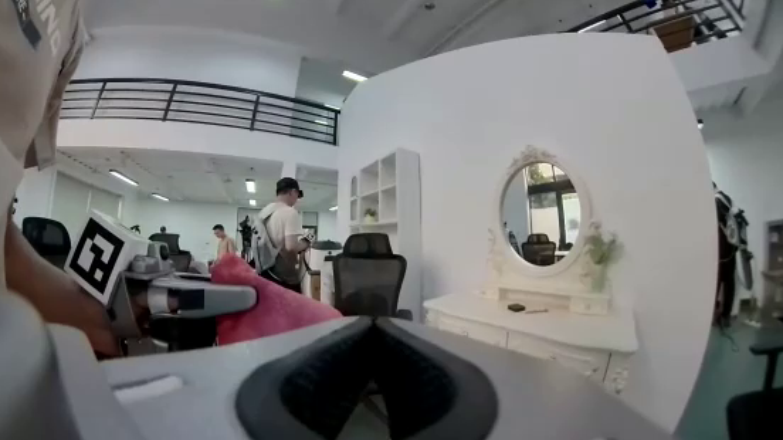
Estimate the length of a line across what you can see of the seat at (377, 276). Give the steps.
Physical size: about 49.4 cm
Endpoints: (334, 276), (403, 276)
Size in the image = 403 - 334 = 69 px
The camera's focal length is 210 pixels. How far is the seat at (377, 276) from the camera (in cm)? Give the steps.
Depth = focal length * physical size / size in the image = 210 * 49.4 / 69 = 150.3 cm
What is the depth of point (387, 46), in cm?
432.8
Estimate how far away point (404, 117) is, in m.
2.187
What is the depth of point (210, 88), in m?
2.763
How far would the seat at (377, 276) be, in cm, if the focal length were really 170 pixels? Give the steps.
Depth = focal length * physical size / size in the image = 170 * 49.4 / 69 = 121.7 cm
